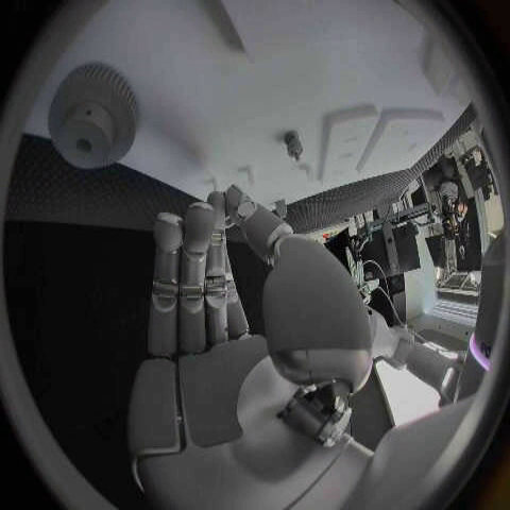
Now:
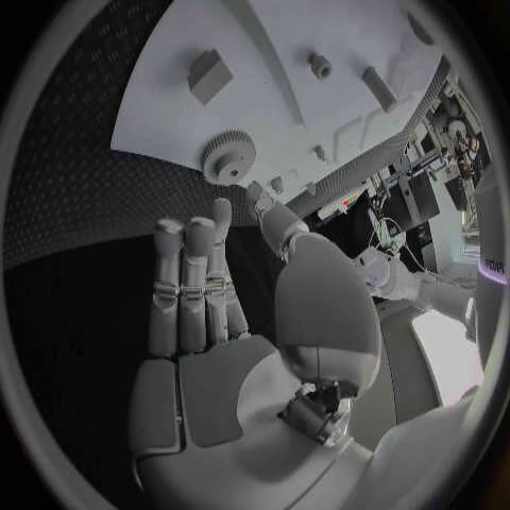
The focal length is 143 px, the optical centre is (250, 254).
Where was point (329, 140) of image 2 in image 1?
[314, 129]
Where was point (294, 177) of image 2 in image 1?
[253, 185]
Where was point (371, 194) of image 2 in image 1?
[351, 234]
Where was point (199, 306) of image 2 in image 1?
moved
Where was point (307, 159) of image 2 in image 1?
[273, 158]
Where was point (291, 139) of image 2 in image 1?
[231, 98]
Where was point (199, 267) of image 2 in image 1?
moved
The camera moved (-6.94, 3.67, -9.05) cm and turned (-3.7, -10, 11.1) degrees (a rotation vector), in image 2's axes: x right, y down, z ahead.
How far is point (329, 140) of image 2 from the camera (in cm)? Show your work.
Same point in image 1: (314, 129)
Lens distortion: too large to triangulate
Depth ≈ 18.2 cm
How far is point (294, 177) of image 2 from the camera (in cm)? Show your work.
Same point in image 1: (253, 185)
Lens distortion: too large to triangulate
Depth ≈ 26.6 cm
